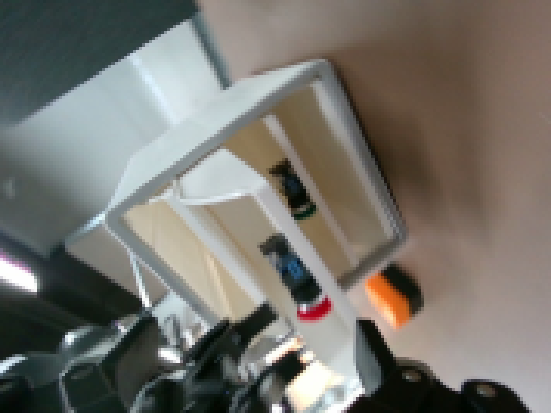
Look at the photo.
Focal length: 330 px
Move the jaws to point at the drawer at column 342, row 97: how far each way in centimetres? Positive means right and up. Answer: +8.2, +17.0
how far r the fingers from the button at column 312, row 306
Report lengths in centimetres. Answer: 14.8
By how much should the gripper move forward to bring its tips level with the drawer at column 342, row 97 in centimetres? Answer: 22.7
